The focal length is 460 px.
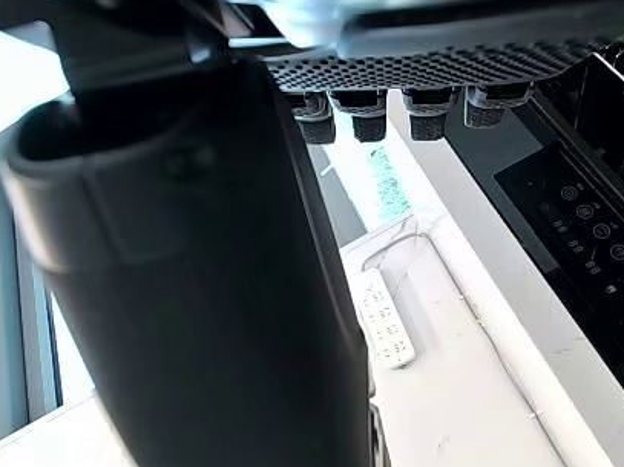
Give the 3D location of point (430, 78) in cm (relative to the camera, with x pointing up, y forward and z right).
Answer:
(3.0, 8.7, 2.3)

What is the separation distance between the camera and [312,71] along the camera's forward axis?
0.090 metres

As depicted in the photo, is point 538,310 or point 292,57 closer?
point 292,57

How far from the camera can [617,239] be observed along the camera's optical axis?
1.328 feet

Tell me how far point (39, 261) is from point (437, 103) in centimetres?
11.5

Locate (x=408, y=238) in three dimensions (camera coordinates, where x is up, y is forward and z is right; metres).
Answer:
(-0.010, 1.034, 0.220)

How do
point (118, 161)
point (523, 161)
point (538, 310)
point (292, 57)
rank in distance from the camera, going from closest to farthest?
point (118, 161)
point (292, 57)
point (538, 310)
point (523, 161)

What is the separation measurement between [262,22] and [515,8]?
0.035 meters

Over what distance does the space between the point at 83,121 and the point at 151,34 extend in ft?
0.038

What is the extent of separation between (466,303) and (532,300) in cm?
56.9

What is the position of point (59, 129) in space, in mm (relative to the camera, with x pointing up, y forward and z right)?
(11, 52, -25)

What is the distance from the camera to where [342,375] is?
0.212 ft

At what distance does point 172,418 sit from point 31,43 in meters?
0.043

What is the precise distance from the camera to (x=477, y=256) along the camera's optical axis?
395mm

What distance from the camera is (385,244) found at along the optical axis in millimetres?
1053

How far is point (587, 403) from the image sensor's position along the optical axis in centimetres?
32.1

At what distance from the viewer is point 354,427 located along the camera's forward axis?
2.64 inches

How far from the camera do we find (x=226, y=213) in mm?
51

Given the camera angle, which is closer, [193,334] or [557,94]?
[193,334]

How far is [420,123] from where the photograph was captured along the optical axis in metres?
0.156

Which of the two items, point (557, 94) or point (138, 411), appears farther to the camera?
point (557, 94)

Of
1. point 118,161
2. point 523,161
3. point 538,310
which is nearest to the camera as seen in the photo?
point 118,161

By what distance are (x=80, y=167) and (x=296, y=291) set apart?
26 mm
